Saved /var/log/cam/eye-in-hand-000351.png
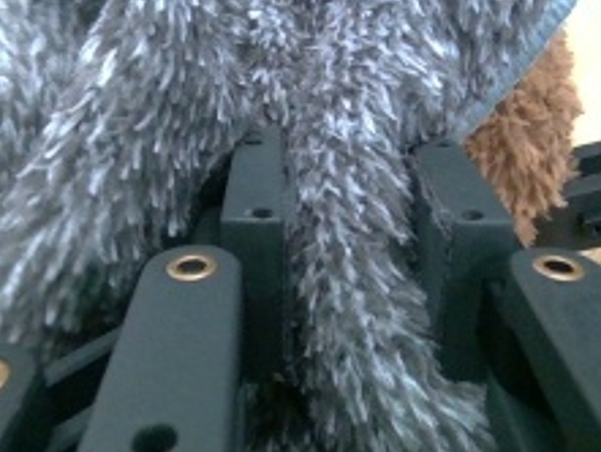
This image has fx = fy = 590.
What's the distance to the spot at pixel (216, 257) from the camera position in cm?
It's about 8.0 cm away.
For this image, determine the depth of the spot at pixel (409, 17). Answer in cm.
The depth is 10.7 cm.
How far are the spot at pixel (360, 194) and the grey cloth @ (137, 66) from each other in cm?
I get 4.0 cm.
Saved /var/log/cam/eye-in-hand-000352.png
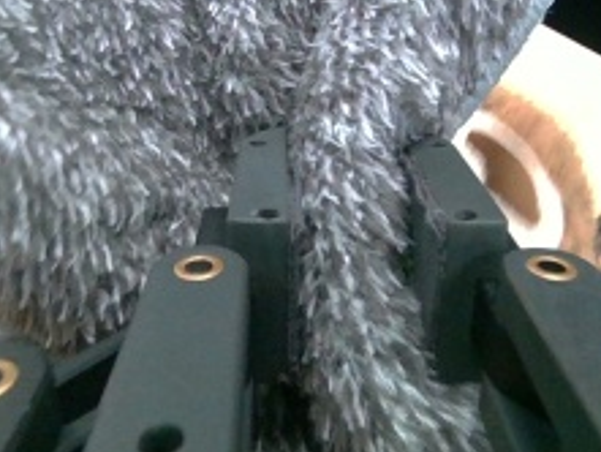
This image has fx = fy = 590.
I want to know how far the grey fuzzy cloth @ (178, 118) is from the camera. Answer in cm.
About 13.1 cm from the camera.
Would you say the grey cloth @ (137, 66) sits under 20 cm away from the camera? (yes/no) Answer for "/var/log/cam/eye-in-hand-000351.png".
Yes
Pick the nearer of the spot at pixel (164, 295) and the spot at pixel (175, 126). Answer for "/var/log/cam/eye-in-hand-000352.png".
The spot at pixel (164, 295).
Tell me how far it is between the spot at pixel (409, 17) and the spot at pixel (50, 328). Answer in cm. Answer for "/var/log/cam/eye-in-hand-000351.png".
Straight line: 8.1 cm.
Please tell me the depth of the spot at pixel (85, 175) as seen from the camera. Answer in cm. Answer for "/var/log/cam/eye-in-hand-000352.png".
10.5 cm from the camera.
